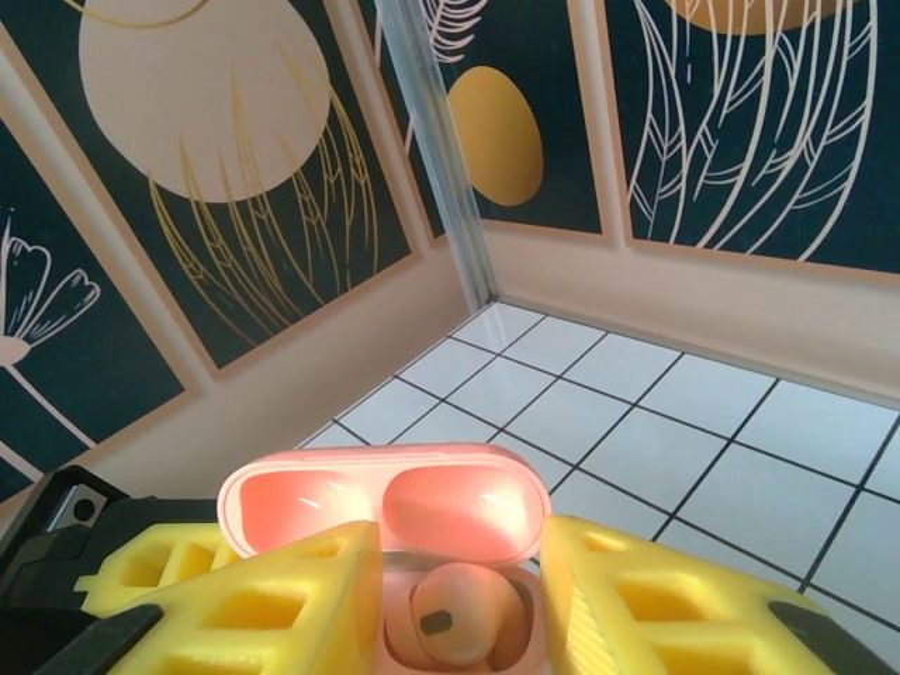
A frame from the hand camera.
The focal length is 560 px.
Query: For a loop over y counting up from 0 in top-left-origin pixel coordinates, which is reached first, the pale earbud at x=464, y=618 or the pink lid?
Result: the pink lid
Query: If the picture were mirrored top-to-bottom, would the pale earbud at x=464, y=618 then sit nearer the top edge than the pink lid?
Result: yes
